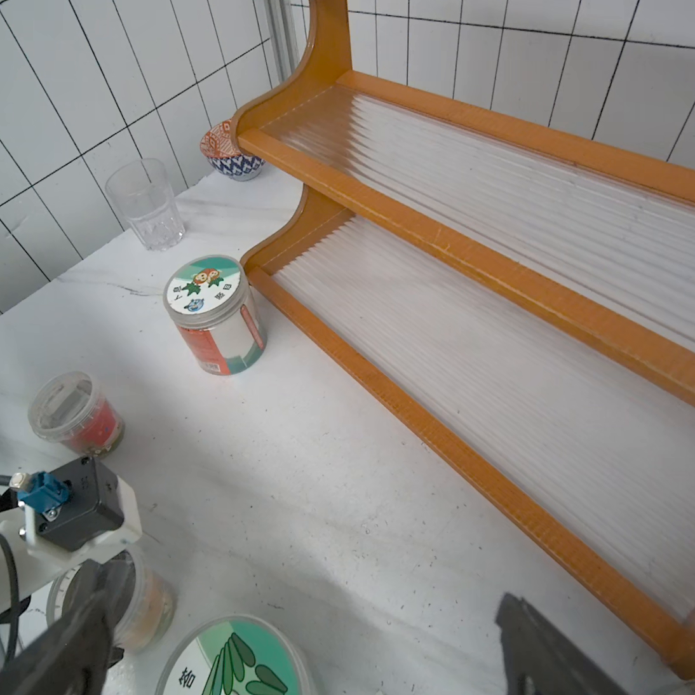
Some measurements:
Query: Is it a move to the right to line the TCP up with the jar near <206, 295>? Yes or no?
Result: No.
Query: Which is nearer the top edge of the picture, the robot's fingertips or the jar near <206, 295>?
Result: The jar near <206, 295> is nearer the top of the picture than the robot's fingertips.
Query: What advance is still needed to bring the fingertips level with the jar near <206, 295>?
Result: 13in ahead.
